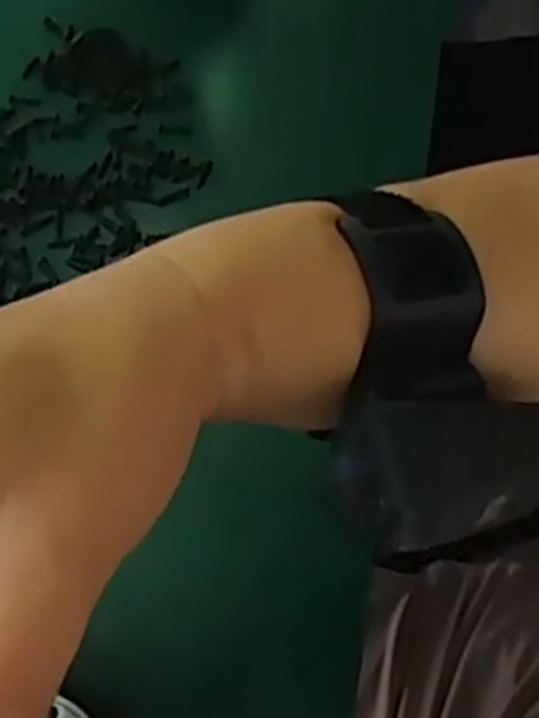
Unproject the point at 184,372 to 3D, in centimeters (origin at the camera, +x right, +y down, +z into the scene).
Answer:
(-1.9, 0.3, 22.1)

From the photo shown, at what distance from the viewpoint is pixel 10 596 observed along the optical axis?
203 millimetres

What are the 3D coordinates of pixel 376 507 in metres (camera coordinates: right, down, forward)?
(0.024, 0.033, 0.233)

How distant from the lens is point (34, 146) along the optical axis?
0.473 m

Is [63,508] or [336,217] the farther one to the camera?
[336,217]

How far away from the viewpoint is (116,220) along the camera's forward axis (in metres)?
0.443

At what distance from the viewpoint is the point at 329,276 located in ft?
0.790

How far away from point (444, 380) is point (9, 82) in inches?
13.57

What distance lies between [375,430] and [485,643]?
0.319 metres

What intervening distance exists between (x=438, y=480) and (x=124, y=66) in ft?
1.167

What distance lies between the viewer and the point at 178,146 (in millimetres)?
471

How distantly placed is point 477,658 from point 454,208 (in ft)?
1.039

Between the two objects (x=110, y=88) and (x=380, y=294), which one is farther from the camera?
(x=110, y=88)

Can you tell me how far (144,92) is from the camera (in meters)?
0.514

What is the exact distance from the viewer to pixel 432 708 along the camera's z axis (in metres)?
0.518

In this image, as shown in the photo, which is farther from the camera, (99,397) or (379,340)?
(379,340)

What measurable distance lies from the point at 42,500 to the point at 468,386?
0.380ft

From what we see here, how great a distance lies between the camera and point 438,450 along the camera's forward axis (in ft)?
0.798

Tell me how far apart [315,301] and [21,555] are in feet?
0.289

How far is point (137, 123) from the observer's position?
1.588ft

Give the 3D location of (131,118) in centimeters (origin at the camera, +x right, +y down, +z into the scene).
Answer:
(-7.0, -12.1, 48.6)

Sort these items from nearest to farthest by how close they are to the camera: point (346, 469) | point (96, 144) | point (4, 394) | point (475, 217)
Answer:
point (4, 394) < point (346, 469) < point (475, 217) < point (96, 144)

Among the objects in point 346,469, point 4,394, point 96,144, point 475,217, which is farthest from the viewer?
point 96,144
